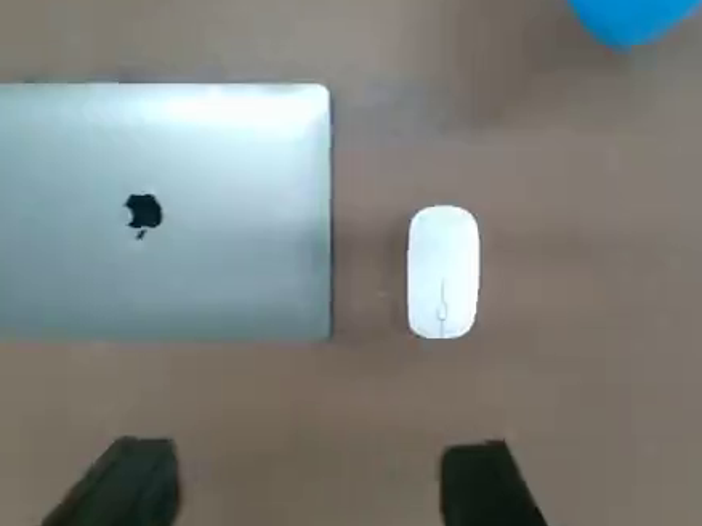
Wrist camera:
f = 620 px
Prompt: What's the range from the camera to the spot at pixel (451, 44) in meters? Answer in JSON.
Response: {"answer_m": 0.489}

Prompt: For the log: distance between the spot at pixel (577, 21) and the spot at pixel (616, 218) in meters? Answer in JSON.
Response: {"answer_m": 0.162}

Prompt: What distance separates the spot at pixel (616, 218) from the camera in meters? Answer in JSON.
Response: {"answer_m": 0.514}

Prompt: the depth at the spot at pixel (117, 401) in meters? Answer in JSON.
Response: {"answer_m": 0.554}

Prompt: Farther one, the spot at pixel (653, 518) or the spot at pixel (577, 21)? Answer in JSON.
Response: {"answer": "spot at pixel (653, 518)"}

